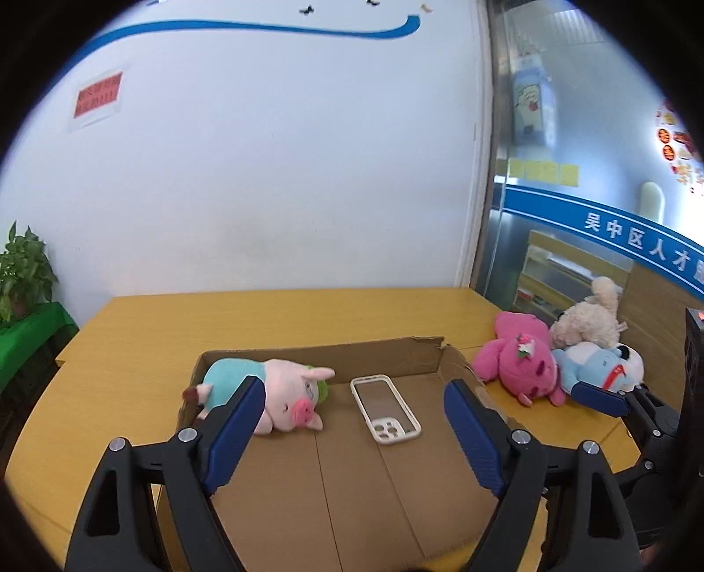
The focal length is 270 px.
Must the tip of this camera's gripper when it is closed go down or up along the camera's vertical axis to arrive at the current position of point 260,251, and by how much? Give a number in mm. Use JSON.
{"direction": "up", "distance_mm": 197}

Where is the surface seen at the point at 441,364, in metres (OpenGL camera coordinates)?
(0.170, -0.115, -0.498)

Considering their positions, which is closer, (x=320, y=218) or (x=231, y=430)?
(x=231, y=430)

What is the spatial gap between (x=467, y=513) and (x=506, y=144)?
1099mm

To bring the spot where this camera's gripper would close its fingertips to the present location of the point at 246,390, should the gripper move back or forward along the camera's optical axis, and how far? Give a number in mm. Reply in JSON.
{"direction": "back", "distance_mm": 38}

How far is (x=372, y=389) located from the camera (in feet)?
1.48

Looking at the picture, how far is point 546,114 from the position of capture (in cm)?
55.9

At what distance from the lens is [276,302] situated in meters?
0.75

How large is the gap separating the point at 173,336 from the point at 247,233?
1.216ft

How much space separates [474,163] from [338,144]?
49.8 cm

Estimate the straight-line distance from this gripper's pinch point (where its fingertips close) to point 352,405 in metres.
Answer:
0.32

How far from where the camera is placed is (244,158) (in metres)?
0.64

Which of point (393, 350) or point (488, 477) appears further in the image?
point (393, 350)

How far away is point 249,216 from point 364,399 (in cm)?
60.1

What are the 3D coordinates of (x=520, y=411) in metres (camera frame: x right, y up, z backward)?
(0.318, -0.203, -0.415)

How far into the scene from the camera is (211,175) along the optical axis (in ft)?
2.08

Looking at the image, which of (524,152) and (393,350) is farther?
(524,152)

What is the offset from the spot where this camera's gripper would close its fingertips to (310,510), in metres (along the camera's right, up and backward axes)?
(-0.050, -0.205, -0.116)

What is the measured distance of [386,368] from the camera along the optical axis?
0.49 m

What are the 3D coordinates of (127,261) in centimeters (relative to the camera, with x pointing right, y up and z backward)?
(-74.2, 14.1, -64.8)

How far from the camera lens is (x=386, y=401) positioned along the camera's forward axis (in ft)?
1.41

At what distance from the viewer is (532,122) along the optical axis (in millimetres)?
630

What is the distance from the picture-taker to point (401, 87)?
2.107 ft

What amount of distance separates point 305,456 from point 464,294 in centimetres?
83.0

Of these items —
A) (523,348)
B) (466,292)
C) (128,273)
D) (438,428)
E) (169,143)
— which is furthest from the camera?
(466,292)

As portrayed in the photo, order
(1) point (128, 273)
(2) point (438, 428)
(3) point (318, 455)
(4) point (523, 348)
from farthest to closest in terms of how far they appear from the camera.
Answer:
(1) point (128, 273) > (4) point (523, 348) > (2) point (438, 428) > (3) point (318, 455)

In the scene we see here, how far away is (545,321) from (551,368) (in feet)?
1.39
